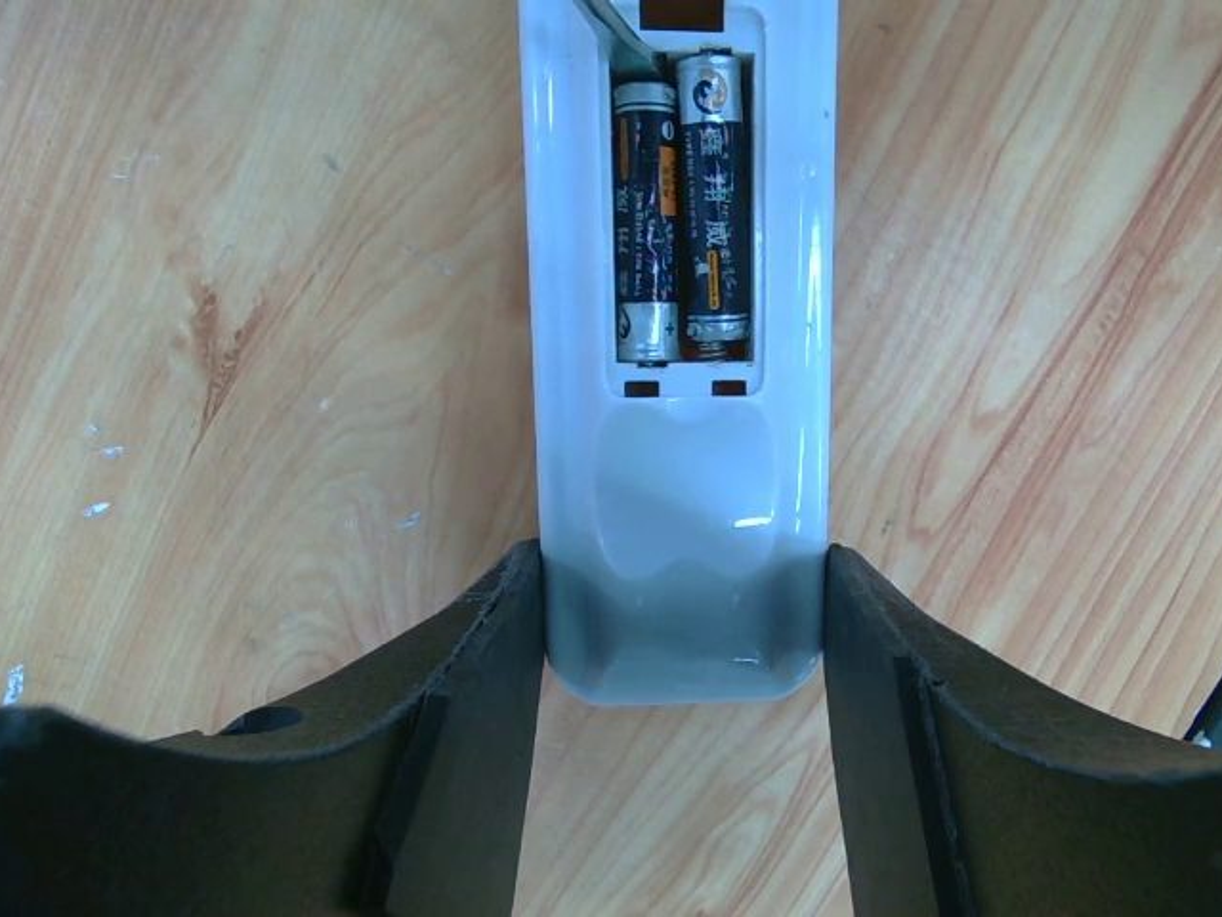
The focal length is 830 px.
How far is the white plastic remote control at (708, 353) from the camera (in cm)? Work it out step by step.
Physical span ≈ 4.7 cm
Edges: (533, 353), (831, 353)
Apparent span = 831 - 533 = 298 px
Depth = focal length × physical span / apparent span = 830 × 4.7 / 298 = 13.1 cm
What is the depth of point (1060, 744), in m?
0.070
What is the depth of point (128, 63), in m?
0.132
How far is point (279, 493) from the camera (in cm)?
14.7
